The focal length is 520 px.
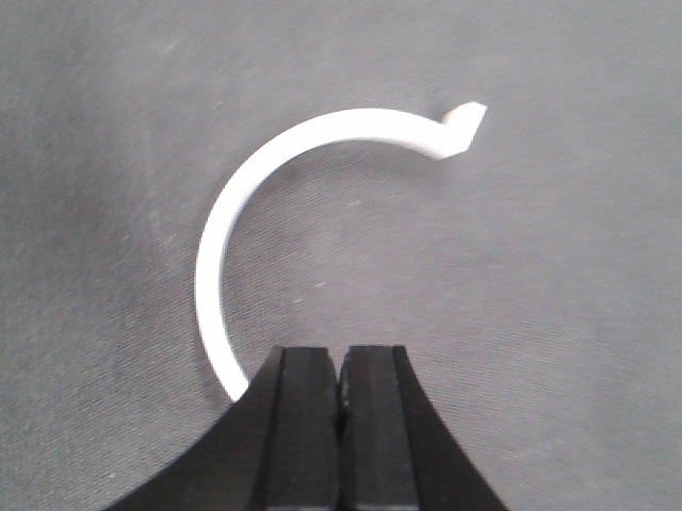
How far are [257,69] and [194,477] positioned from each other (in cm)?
21.9

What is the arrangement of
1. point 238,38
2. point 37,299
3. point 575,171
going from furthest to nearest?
point 575,171 → point 238,38 → point 37,299

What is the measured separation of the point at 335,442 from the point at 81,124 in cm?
21.0

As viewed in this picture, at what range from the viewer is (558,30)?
0.289 meters

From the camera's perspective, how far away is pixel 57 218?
23.4cm

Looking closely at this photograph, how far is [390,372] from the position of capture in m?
0.098

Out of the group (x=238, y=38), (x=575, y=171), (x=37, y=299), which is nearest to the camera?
(x=37, y=299)

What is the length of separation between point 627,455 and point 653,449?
0.051 feet

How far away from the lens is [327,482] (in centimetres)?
7.3

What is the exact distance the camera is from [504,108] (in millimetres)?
277

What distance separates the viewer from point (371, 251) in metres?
0.255

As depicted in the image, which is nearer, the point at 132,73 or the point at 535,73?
the point at 132,73

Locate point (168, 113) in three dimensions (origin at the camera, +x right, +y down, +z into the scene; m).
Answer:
(-0.074, -0.056, 0.247)

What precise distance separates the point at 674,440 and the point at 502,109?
0.623 ft

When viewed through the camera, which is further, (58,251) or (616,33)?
(616,33)

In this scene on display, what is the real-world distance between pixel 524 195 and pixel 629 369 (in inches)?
4.04

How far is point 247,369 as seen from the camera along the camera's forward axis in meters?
0.238

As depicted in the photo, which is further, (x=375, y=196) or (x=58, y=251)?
(x=375, y=196)

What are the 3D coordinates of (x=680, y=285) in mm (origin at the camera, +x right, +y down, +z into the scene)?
(187, 27, 280)

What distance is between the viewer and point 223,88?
0.253 m

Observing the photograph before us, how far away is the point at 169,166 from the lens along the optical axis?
0.802 ft

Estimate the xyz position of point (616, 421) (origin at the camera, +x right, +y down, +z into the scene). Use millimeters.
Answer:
(144, 93, 264)

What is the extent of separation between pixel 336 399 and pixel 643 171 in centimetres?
26.5
